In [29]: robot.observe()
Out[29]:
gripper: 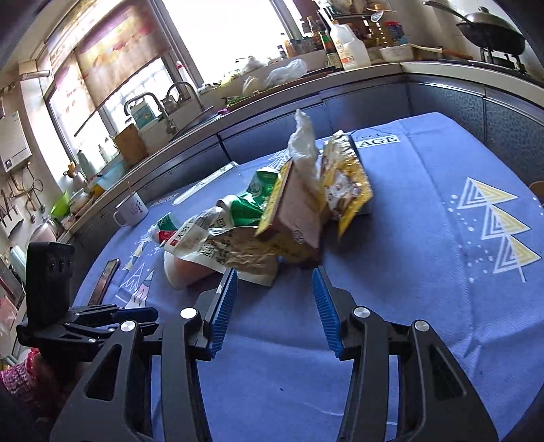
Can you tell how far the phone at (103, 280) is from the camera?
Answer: ~0.384 metres.
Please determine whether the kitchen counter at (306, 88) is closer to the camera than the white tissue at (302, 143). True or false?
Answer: False.
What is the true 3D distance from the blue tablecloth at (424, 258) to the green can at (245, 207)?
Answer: ~0.208 metres.
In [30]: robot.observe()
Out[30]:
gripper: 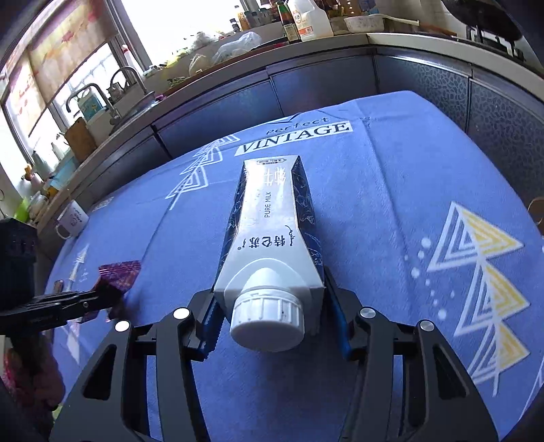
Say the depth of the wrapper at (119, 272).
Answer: ~0.166 metres.
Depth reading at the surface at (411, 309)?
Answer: ~0.100 metres.
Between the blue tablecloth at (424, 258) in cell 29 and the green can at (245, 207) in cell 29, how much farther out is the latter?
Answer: ~0.089 metres.
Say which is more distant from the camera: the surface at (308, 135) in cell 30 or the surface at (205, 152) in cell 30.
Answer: The surface at (205, 152) in cell 30.
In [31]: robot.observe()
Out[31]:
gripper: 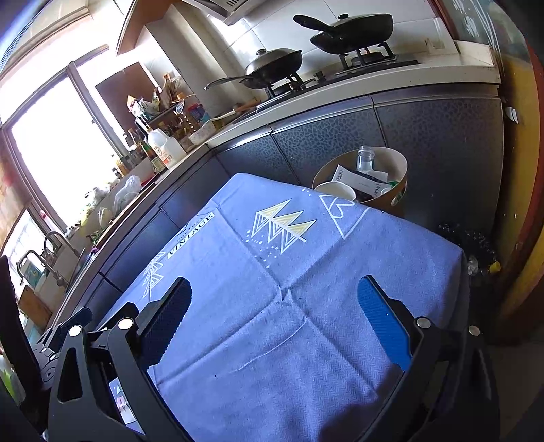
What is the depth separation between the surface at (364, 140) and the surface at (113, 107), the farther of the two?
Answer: ~0.488 metres.
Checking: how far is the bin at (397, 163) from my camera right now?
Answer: ~0.392 metres.
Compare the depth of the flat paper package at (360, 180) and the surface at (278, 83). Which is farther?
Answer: The surface at (278, 83).
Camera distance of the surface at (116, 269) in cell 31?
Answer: ~0.650 metres.
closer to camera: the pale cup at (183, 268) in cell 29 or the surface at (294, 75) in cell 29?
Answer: The pale cup at (183, 268) in cell 29.
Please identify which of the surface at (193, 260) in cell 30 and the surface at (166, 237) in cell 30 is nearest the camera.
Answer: The surface at (193, 260) in cell 30.
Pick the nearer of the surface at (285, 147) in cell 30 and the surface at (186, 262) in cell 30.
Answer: The surface at (186, 262) in cell 30.
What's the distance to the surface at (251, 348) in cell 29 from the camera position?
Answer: ~0.176 metres.
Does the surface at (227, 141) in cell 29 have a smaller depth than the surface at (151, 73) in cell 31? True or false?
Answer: True.
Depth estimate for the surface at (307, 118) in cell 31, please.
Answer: ~0.576 metres.
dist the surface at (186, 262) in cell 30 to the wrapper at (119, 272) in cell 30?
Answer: ~0.075 metres.
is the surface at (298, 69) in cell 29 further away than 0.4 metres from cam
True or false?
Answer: True.
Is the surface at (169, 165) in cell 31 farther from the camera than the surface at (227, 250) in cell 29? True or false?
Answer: True.
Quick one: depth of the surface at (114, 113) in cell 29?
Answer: ~1.088 metres.
